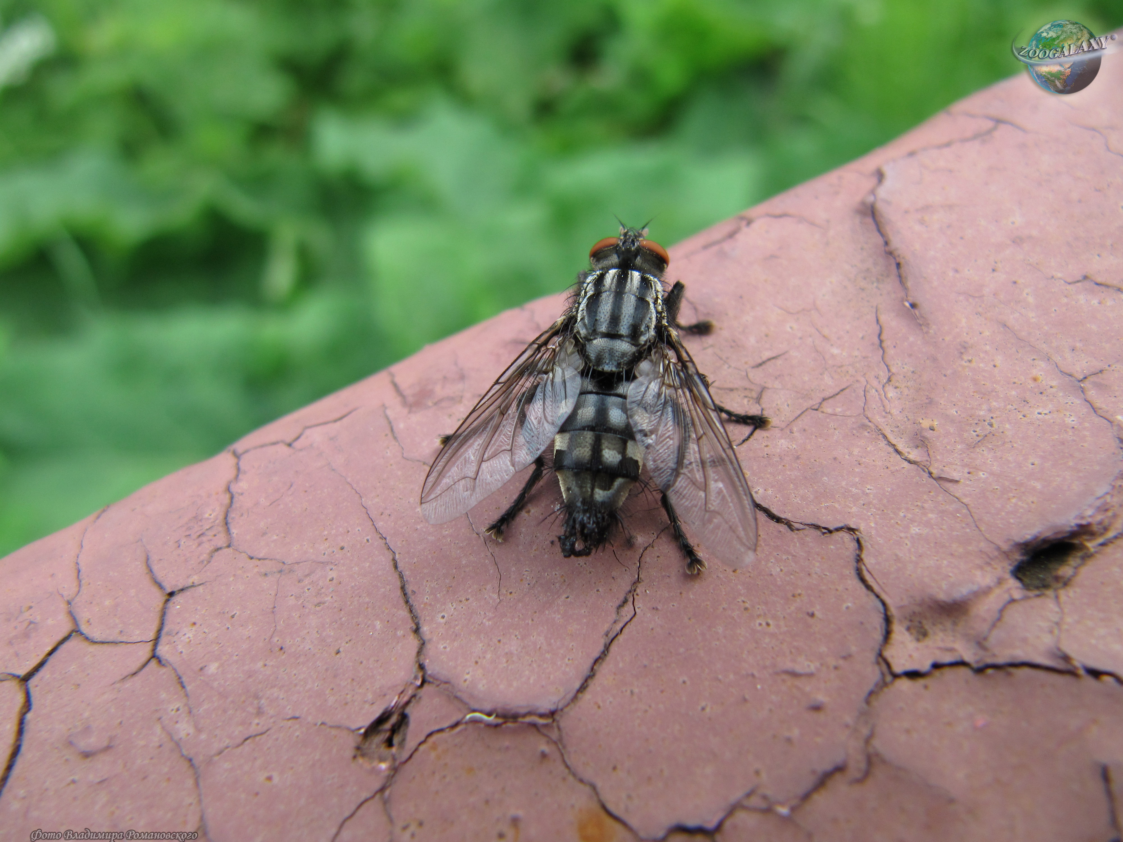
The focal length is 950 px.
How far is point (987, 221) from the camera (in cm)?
3.9
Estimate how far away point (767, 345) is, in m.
0.038
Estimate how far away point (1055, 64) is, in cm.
4.2
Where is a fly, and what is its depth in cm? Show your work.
Pixel: (607, 418)
Edge pixels: (431, 468), (765, 418)
Size in the image = √((765 − 431)² + (468 − 418)²) = 338 px
Actual size ≈ 1.3 cm
Depth = focal length × actual size ÷ size in the image = 950 × 1.3 ÷ 338 = 3.7 cm
